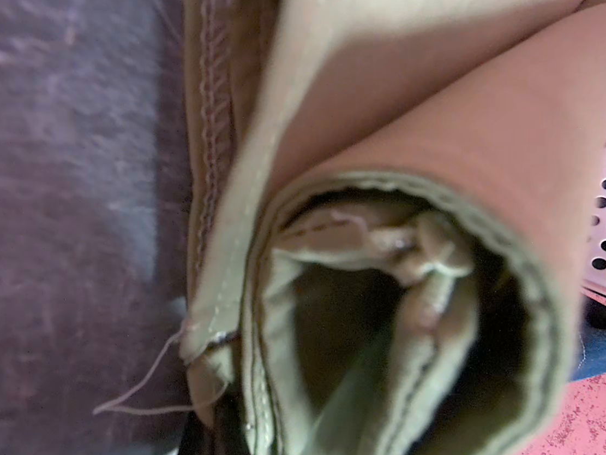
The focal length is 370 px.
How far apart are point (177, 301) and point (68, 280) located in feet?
0.083

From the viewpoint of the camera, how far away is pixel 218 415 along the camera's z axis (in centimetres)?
8.2

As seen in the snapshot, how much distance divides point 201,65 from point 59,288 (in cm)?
4.2

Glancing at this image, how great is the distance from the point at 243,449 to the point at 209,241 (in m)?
0.041

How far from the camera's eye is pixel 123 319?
65mm

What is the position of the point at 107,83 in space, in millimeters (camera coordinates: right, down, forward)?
(-28, -20, 48)

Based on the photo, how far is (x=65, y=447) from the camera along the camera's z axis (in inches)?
2.52

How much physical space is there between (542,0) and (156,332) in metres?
0.144

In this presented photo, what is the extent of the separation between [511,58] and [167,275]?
87mm

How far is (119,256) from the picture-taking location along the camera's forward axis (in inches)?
2.35

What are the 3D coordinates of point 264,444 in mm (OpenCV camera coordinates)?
(-9, 45, 85)

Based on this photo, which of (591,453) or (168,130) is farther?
(591,453)

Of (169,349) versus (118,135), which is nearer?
(118,135)

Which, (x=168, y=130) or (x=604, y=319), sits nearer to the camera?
(x=168, y=130)

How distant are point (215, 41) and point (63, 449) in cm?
7.6

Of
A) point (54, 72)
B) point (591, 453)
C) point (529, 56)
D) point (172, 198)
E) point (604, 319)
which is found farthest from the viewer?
point (591, 453)

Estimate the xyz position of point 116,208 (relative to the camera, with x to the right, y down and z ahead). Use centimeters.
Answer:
(-3.1, -0.3, 5.6)

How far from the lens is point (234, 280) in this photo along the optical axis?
0.236 ft

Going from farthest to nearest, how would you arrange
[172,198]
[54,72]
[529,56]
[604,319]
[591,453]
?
[591,453] > [604,319] > [529,56] > [172,198] > [54,72]

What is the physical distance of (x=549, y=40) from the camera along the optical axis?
0.351 feet

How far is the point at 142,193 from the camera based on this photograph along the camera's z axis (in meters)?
0.059

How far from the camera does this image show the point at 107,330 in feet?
0.207

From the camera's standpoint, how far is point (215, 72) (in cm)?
6.0
